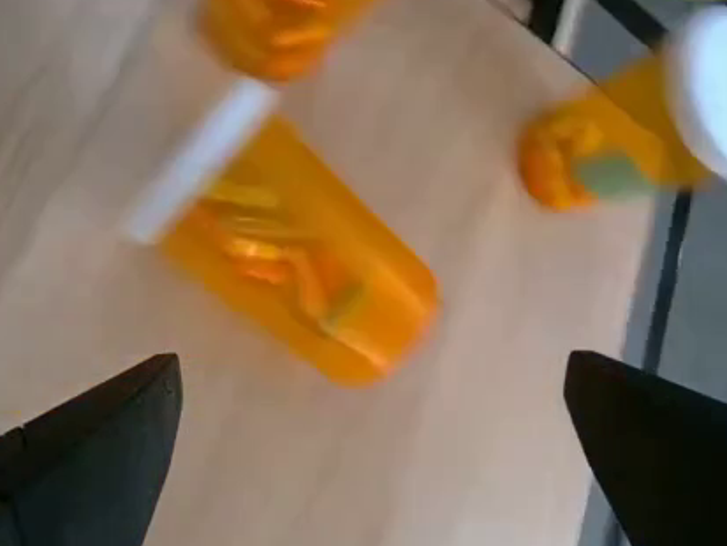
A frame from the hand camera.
- the spot at (217, 441) depth estimate (inches): 10.7
- the spot at (532, 520) depth estimate (inches): 14.0
- depth to the spot at (509, 471) (inches): 13.7
- estimated 3D distance, the spot at (317, 393) to the spot at (217, 441) (inches): 2.2
